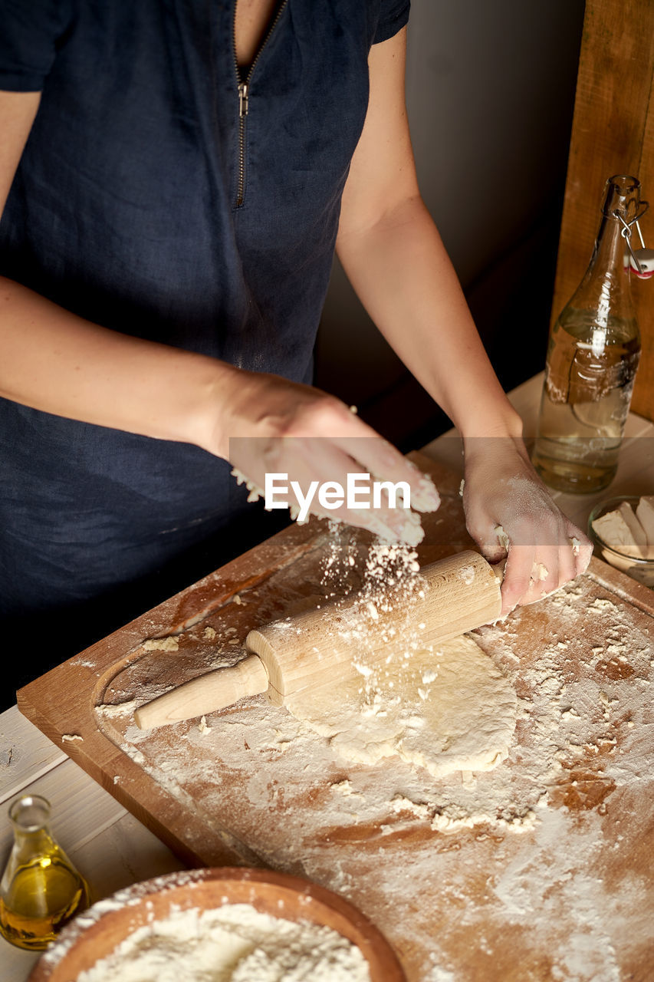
gripper aperture needed for the glass bottle with swing top at (594,357)? Use a full sentence.
The physical width of the glass bottle with swing top at (594,357) comes out to 7.7 cm.

How much does the glass bottle with swing top at (594,357) measure along its longest side? Use a full sentence.
The estimate for the length of the glass bottle with swing top at (594,357) is 27.4 cm.

What's the camera depth reading for the glass bottle with swing top at (594,357)? Use a full sentence.
From the look of it, the glass bottle with swing top at (594,357) is 116.3 cm from the camera.

